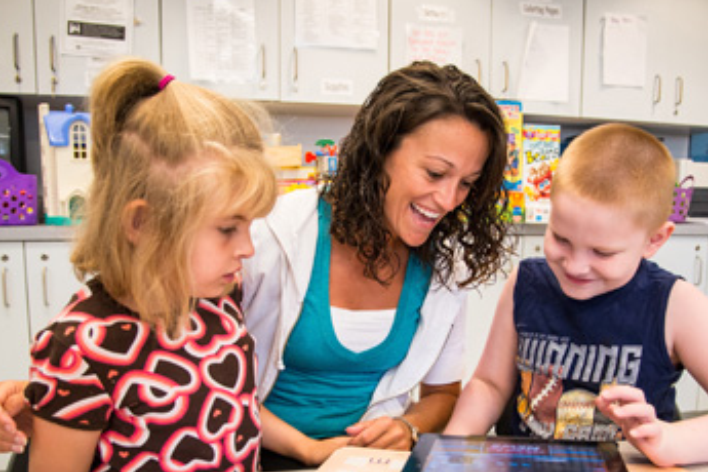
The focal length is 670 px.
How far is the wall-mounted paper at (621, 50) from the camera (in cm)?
299.6
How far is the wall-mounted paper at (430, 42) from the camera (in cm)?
276.6
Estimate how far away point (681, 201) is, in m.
2.887
